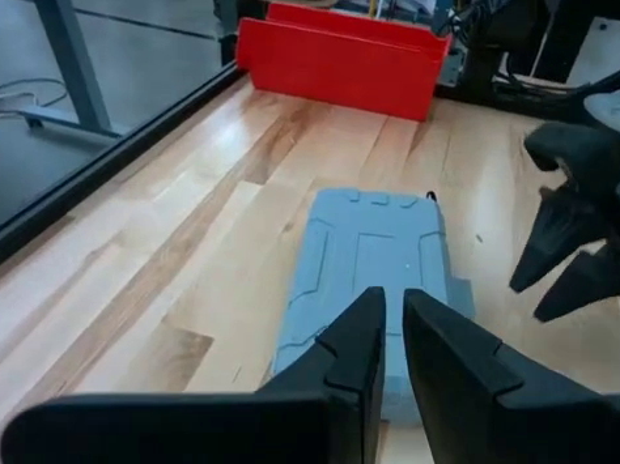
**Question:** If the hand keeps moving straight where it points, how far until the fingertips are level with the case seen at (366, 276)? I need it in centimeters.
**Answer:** Approximately 18.4 cm.

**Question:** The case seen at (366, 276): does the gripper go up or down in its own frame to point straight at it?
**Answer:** Down.

